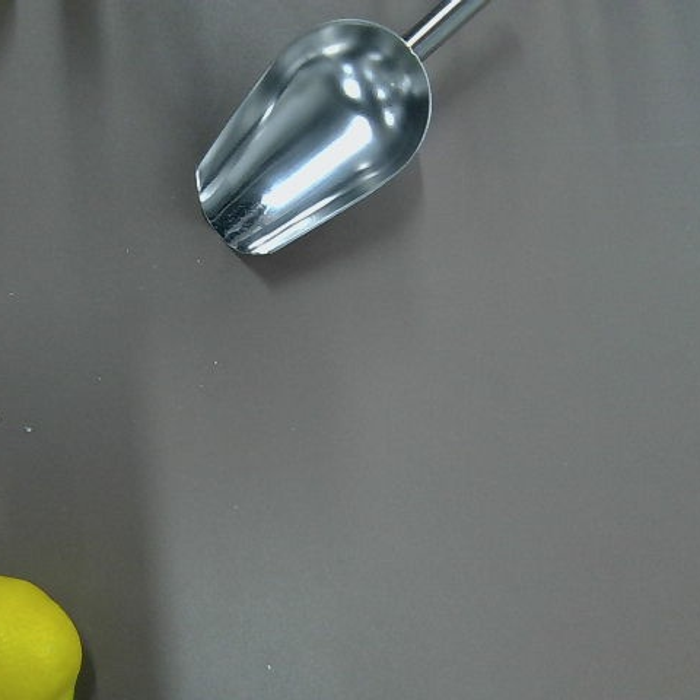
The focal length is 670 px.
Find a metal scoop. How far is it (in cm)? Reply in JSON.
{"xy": [315, 131], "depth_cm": 39.0}
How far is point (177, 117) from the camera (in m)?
0.415
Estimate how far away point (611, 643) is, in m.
0.389
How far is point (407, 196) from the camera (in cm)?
41.0
